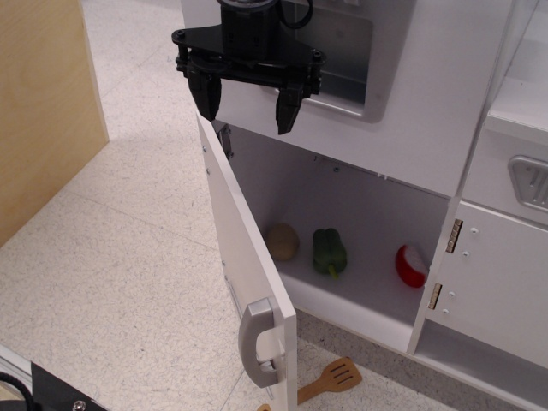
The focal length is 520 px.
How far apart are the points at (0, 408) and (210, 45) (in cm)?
23.8
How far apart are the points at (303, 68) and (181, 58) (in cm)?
8.5
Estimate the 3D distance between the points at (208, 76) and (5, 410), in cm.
23.0
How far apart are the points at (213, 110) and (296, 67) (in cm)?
7.6
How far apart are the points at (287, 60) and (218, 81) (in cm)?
7.3
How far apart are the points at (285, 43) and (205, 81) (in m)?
0.060
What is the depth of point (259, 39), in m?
0.320
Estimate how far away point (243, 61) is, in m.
0.333
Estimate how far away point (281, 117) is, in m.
0.368
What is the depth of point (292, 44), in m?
0.342
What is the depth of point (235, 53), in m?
0.333
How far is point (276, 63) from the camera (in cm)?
33.4
